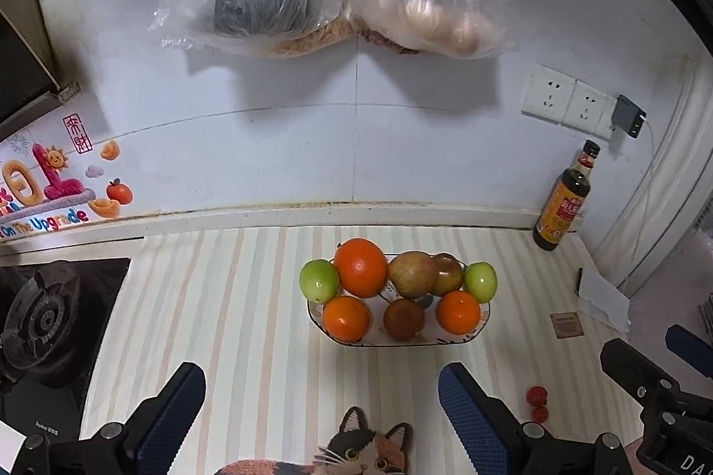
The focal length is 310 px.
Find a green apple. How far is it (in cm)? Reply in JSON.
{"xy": [319, 281], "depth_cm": 41.2}
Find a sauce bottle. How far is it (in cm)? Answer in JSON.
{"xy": [570, 191], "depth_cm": 40.8}
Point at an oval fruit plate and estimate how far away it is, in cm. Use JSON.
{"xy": [432, 334], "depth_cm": 42.0}
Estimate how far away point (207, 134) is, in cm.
42.3
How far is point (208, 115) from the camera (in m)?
0.40
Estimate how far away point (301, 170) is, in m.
0.49
